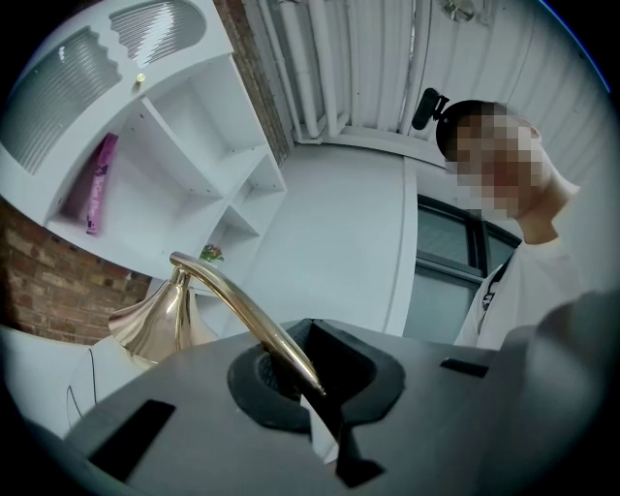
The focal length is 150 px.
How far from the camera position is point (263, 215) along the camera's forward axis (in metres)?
0.78

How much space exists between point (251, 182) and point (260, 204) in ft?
0.57

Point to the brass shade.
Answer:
(155, 325)

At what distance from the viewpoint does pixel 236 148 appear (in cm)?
59.9

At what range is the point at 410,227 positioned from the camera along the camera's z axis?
0.83 m

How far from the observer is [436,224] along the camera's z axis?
3.929ft

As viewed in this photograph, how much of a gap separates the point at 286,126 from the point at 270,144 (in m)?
0.30

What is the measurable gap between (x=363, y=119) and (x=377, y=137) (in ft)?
0.83

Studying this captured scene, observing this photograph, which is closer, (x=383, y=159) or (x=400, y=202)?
(x=400, y=202)

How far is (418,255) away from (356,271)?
703mm

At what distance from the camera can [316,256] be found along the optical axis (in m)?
0.85

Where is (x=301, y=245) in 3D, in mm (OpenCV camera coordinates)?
(-53, -16, 890)

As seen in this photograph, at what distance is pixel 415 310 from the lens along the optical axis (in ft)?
3.12

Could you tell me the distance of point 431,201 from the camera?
1.26m

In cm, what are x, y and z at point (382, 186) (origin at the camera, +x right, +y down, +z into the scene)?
(54.9, -47.3, 100.3)

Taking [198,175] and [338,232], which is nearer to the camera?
[198,175]

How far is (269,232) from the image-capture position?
962mm

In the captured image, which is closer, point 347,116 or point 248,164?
point 248,164
